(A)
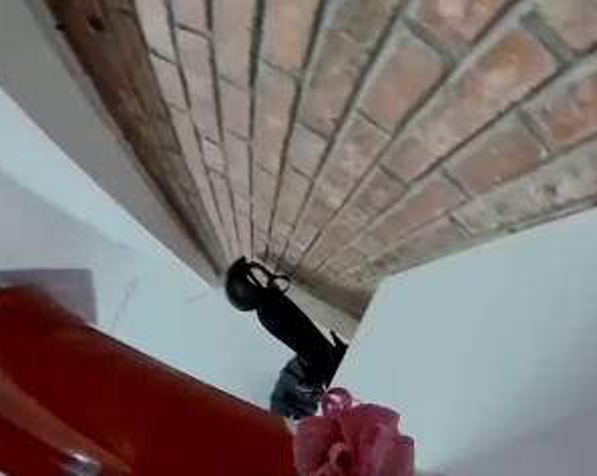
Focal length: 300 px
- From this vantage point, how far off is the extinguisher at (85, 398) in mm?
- ~137 mm
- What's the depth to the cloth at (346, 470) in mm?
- ~80 mm
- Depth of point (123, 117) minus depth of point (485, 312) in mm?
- ~340 mm
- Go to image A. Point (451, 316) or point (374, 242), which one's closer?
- point (451, 316)
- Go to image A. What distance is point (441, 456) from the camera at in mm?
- ~219 mm
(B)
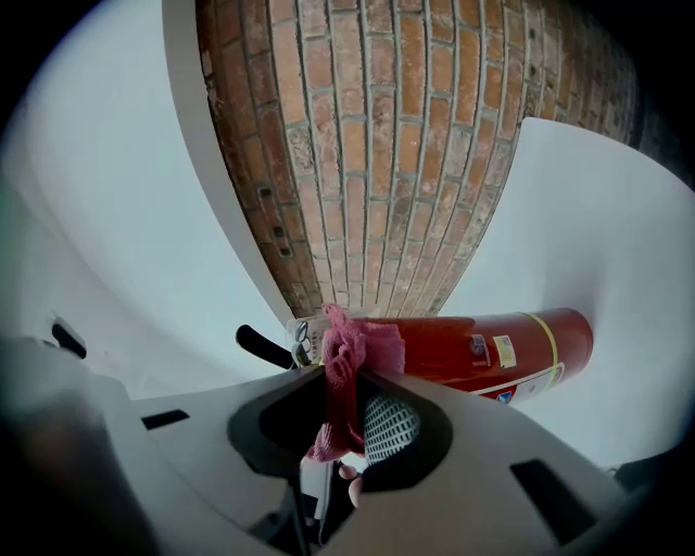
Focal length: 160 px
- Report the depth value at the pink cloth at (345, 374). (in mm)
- ~98 mm
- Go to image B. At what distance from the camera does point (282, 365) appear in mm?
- ~166 mm
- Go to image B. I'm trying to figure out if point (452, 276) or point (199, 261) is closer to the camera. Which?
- point (199, 261)
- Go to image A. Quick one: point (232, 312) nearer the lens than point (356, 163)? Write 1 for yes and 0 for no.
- 0
